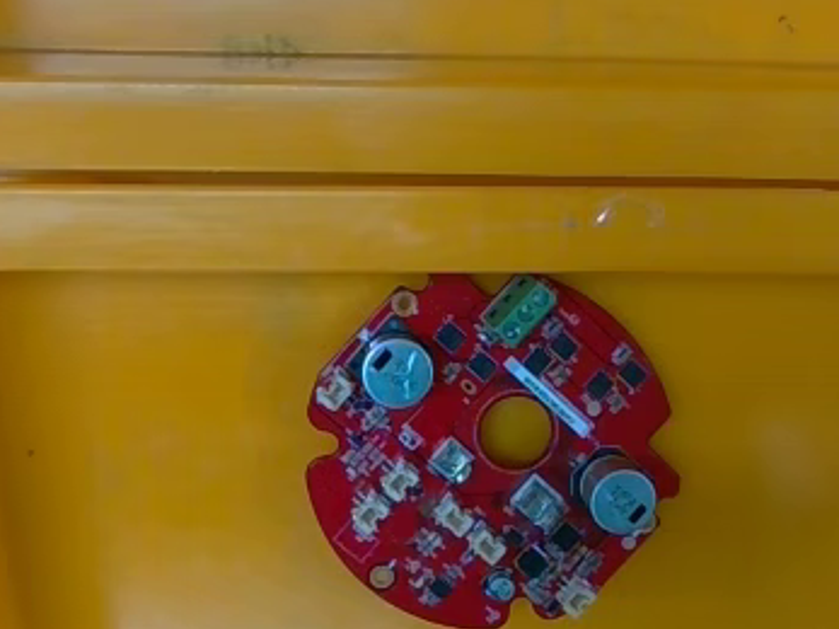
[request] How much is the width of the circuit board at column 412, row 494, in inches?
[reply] About 3.6 in across.
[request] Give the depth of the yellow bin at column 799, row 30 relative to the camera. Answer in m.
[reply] Close to 0.217 m.
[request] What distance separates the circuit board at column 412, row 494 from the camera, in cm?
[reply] It's roughly 23.8 cm from the lens.
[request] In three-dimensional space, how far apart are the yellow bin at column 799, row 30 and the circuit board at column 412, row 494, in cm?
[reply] 14.3 cm
